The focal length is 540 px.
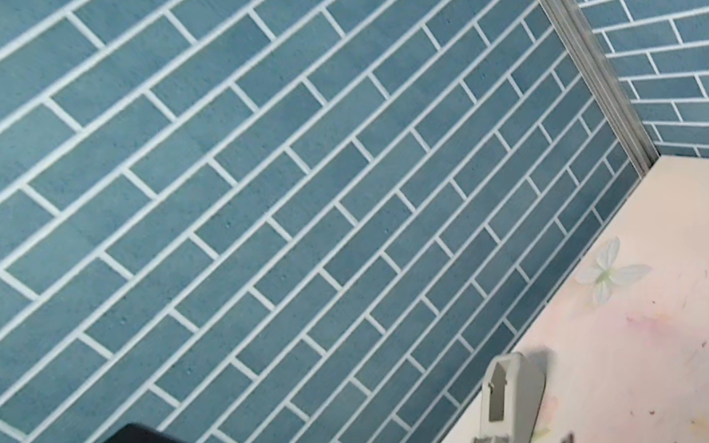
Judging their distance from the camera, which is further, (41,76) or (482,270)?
(482,270)

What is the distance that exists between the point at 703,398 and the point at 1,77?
695 mm

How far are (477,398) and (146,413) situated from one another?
367 millimetres

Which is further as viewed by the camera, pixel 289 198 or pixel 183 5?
pixel 289 198

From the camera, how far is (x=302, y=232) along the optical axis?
67.7cm

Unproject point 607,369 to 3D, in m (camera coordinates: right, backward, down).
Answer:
(0.287, -0.574, 0.162)

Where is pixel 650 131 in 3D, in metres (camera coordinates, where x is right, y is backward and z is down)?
(0.464, -0.760, -0.132)

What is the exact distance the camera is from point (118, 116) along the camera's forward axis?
611 mm

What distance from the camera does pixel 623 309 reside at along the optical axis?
609 mm

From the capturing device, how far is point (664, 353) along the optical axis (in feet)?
1.72

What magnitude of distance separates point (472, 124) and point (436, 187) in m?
0.09

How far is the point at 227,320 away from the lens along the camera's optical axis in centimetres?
67.0

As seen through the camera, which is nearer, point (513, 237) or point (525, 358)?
point (525, 358)

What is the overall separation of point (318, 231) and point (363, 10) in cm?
25.0

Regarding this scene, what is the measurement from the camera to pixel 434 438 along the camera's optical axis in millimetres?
770

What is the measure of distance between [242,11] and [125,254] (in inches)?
10.11

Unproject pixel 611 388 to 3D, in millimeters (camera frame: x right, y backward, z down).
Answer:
(281, -552, 176)

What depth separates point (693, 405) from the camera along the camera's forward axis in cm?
46.3

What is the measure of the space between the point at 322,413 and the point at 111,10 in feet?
1.52

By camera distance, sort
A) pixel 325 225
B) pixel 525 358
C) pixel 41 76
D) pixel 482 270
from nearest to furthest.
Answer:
pixel 41 76 < pixel 525 358 < pixel 325 225 < pixel 482 270

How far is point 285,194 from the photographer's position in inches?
26.16

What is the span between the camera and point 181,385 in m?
0.67

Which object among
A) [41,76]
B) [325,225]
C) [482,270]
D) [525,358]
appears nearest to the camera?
[41,76]
